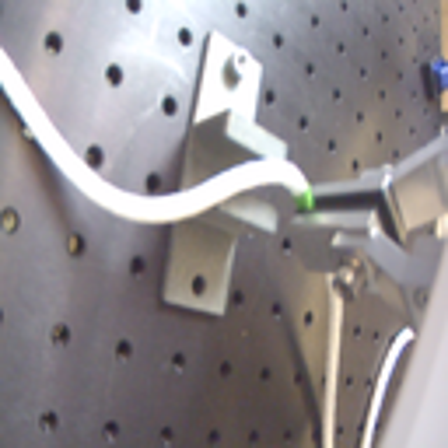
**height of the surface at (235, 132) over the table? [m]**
0.028 metres.

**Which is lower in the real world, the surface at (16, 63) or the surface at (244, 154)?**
The surface at (16, 63).

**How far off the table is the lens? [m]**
0.129 metres.

